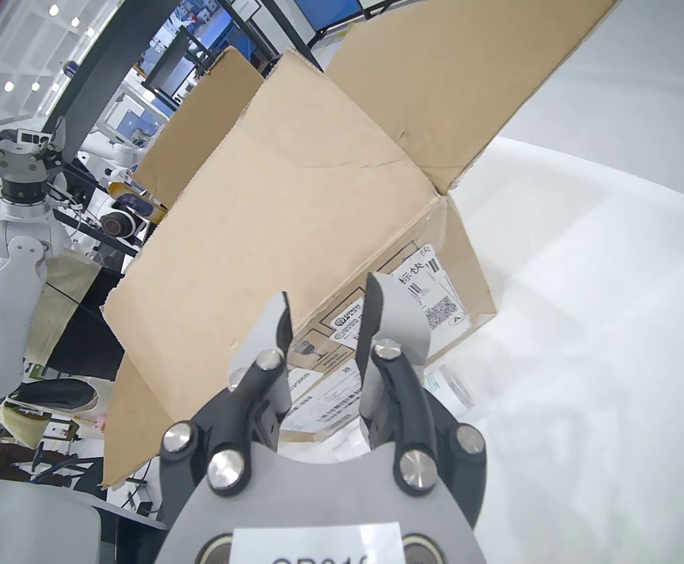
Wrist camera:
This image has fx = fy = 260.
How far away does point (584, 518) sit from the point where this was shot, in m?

0.147 meters

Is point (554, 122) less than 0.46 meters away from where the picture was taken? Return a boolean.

false

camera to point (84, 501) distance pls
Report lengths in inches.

18.0 inches

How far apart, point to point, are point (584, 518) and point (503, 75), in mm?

274 millimeters

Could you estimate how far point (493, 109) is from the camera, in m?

0.125 meters

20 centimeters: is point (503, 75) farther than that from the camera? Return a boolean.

false

